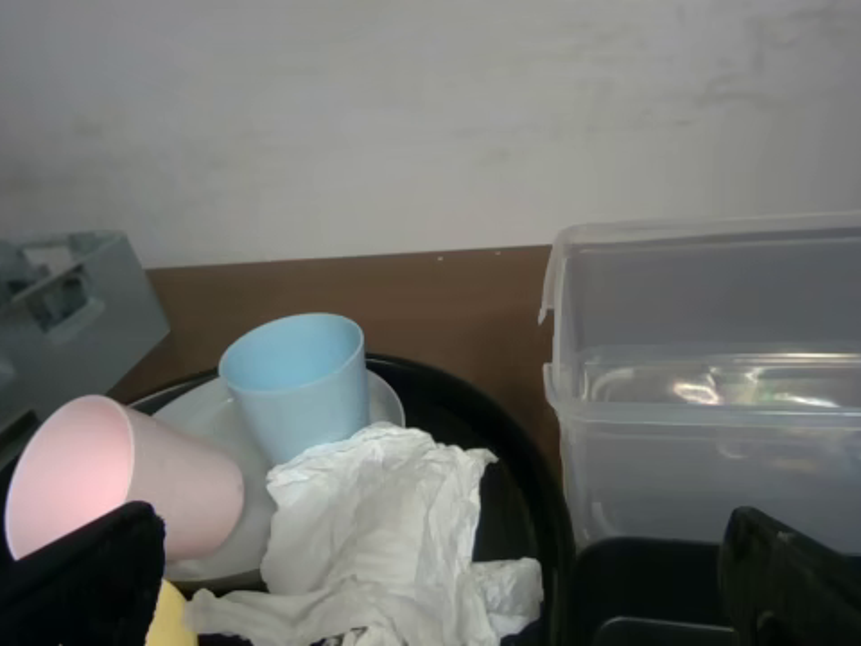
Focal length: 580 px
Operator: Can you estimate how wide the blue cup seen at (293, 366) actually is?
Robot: 7.0 cm
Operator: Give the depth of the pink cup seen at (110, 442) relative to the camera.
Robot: 27.8 cm
